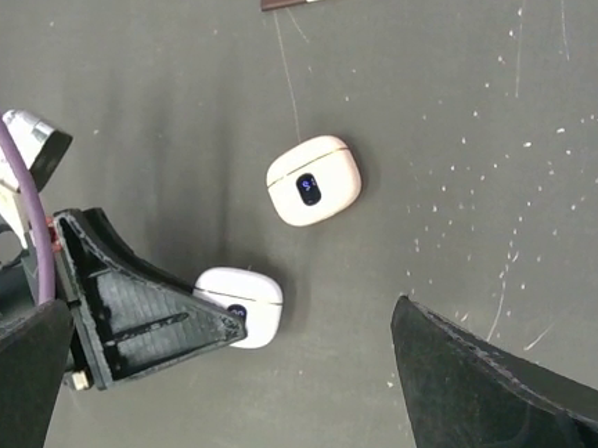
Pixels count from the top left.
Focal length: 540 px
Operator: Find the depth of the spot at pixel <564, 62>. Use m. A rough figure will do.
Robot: Approximately 0.28 meters.
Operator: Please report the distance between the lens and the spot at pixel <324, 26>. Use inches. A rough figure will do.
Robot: That's 13 inches.
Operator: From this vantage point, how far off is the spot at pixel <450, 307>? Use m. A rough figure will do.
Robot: Roughly 0.30 meters.
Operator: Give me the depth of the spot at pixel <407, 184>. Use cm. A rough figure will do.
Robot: Approximately 31 centimeters.
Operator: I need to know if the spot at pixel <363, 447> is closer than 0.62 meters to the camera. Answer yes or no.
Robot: Yes.
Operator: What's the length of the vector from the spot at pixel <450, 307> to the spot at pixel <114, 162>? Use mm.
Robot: Estimated: 259 millimeters.
